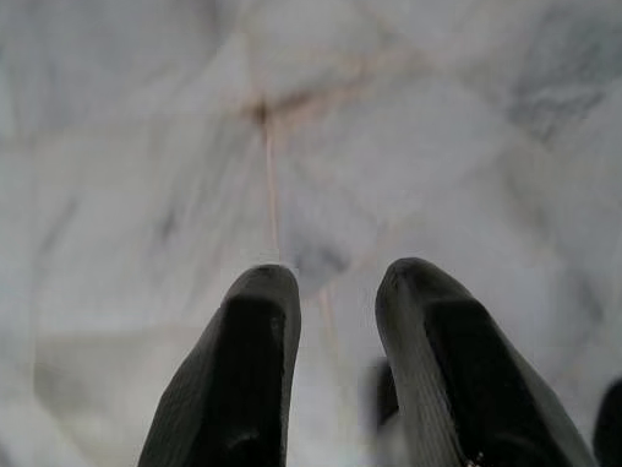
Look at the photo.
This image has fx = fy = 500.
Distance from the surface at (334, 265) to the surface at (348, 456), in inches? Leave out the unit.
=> 10.1
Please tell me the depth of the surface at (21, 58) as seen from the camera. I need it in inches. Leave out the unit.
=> 33.6
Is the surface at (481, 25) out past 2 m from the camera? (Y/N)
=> N
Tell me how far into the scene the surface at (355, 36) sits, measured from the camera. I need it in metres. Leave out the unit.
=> 0.799
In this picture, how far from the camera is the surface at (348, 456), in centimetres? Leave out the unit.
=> 65.2
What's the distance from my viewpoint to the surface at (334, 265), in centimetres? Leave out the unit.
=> 70.1
